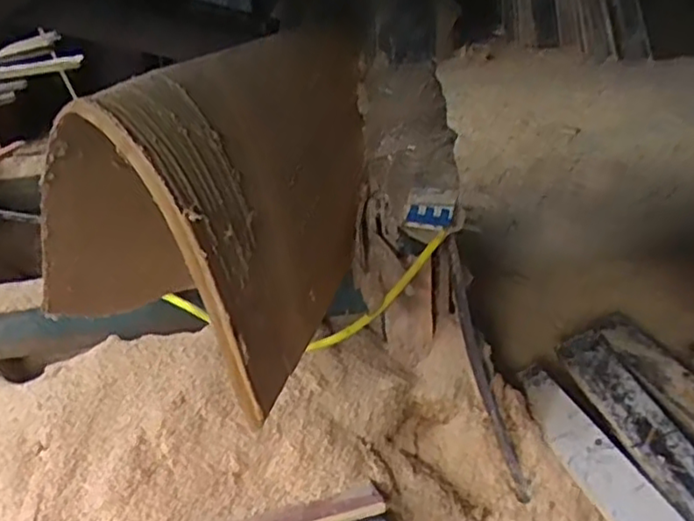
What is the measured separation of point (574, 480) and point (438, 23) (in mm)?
558

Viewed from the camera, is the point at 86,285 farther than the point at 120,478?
No

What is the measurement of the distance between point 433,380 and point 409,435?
0.079m

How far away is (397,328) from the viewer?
0.892m

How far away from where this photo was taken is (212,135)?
565mm

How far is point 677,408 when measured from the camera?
0.898 meters

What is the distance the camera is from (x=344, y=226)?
795 mm

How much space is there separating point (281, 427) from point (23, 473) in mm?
300

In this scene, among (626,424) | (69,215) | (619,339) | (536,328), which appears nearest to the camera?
(69,215)

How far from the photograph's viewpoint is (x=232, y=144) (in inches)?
22.88

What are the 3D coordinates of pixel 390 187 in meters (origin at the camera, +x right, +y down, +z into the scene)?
(0.050, -0.084, 0.781)

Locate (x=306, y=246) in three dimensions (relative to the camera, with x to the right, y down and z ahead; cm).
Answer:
(-4.2, -1.4, 70.5)

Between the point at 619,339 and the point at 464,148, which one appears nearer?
the point at 619,339

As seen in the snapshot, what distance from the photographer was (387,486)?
81.8cm

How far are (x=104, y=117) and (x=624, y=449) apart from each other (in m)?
0.704

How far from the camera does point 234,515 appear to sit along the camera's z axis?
765 millimetres

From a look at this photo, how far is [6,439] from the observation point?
0.798 meters

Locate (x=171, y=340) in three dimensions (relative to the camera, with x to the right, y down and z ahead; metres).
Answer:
(-0.214, 0.098, 0.832)

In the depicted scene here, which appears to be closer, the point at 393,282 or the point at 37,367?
the point at 393,282

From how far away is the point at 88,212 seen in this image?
625 mm

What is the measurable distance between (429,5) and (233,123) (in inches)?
9.42

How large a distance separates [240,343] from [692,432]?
0.618 meters

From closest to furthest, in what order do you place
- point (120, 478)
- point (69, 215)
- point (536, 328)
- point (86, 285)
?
point (69, 215)
point (86, 285)
point (120, 478)
point (536, 328)
